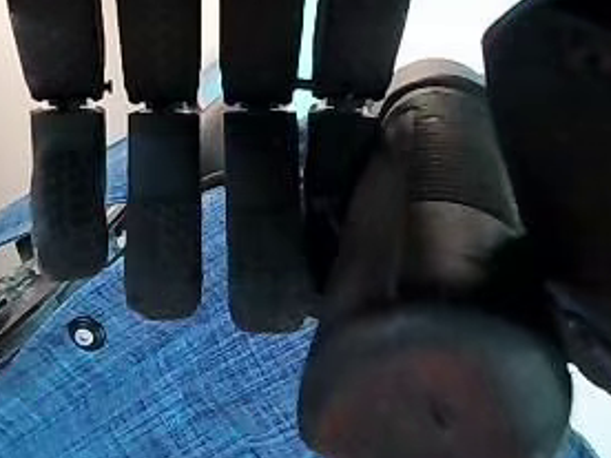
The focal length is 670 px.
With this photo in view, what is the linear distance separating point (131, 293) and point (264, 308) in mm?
25

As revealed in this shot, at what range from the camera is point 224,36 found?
0.104 meters

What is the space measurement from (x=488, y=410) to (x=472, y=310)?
0.011 metres

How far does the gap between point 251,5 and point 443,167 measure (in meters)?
0.038

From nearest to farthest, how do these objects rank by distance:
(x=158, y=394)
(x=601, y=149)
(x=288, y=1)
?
1. (x=601, y=149)
2. (x=288, y=1)
3. (x=158, y=394)

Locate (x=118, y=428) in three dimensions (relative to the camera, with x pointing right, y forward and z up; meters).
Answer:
(-0.086, 0.303, -0.091)

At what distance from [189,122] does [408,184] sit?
45 millimetres

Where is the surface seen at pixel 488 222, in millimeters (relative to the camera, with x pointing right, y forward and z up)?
(22, 84, 1)

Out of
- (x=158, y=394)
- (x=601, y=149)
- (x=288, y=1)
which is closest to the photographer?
(x=601, y=149)

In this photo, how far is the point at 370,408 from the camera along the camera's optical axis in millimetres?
76

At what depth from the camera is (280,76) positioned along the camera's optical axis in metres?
0.108

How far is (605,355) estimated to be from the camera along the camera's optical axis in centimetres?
7.7

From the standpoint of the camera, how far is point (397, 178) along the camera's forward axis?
0.095 m

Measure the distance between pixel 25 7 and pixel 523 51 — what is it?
76 mm

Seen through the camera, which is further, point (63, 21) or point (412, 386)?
point (63, 21)

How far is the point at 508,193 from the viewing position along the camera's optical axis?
89 millimetres

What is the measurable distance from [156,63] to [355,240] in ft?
0.157

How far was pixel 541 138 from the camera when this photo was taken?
6.9 cm

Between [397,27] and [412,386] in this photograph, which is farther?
[397,27]

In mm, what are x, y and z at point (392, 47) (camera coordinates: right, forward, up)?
(14, 109, 29)

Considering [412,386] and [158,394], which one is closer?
[412,386]

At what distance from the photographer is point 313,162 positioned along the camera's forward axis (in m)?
0.113

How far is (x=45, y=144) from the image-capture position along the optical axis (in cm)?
11.6
